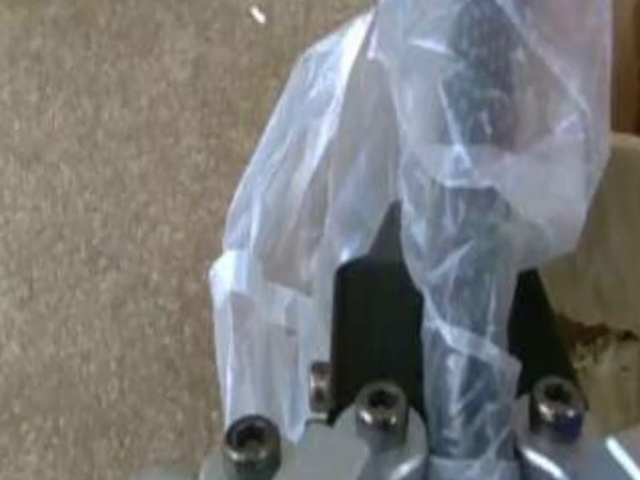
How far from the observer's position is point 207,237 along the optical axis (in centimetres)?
38.5

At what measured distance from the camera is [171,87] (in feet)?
1.351

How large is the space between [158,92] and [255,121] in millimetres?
61

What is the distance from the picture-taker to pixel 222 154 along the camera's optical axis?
1.320ft

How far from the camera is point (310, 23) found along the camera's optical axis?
44.1cm

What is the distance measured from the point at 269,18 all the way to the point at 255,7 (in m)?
0.010

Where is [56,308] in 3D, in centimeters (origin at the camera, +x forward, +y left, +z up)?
(36.1, 14.1, -2.7)

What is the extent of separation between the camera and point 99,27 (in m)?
0.419

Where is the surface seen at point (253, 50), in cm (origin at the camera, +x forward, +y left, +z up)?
(42.8, 4.2, 9.2)

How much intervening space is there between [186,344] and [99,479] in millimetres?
67

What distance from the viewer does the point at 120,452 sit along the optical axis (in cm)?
34.3

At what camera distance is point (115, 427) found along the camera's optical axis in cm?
34.6

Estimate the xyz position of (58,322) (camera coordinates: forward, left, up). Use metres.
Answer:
(0.359, 0.139, -0.033)

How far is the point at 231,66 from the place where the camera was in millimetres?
423

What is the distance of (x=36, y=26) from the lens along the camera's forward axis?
414 millimetres
